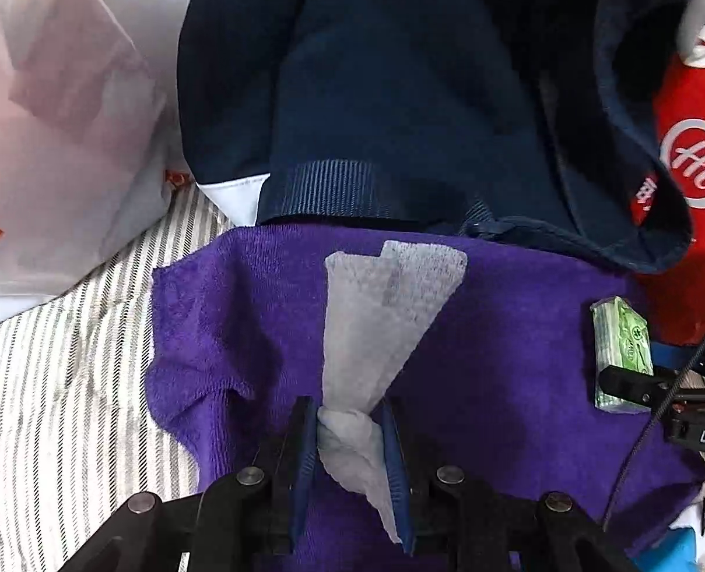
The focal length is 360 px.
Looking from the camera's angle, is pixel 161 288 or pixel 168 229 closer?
pixel 161 288

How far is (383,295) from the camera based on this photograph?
0.322 feet

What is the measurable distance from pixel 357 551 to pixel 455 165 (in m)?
0.227

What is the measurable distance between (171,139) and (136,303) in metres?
0.108

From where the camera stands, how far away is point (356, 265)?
101mm

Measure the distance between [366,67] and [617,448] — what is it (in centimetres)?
30.7

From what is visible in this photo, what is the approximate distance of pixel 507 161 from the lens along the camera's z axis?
24.0 cm

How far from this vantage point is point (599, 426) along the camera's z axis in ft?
0.628

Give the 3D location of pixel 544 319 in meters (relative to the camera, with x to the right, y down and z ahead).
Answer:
(0.137, 0.022, 0.228)

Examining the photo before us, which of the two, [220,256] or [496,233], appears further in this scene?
[496,233]

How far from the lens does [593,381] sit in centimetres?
21.0

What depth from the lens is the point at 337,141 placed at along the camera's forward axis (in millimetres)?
193

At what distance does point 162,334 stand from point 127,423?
0.161 ft

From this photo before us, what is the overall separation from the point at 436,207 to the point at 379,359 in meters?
0.122

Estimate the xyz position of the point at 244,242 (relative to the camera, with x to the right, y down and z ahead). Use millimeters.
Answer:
(-52, -22, 166)

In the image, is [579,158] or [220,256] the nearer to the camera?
[220,256]

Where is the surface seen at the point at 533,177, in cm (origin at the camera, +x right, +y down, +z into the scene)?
(13.7, -8.5, 24.0)

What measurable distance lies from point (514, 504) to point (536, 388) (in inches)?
6.19

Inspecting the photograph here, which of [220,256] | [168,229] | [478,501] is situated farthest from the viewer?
[168,229]

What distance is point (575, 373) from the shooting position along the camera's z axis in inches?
8.28

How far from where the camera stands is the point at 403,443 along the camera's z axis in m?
0.085

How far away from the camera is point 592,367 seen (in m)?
0.216

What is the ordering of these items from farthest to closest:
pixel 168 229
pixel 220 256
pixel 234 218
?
1. pixel 168 229
2. pixel 234 218
3. pixel 220 256
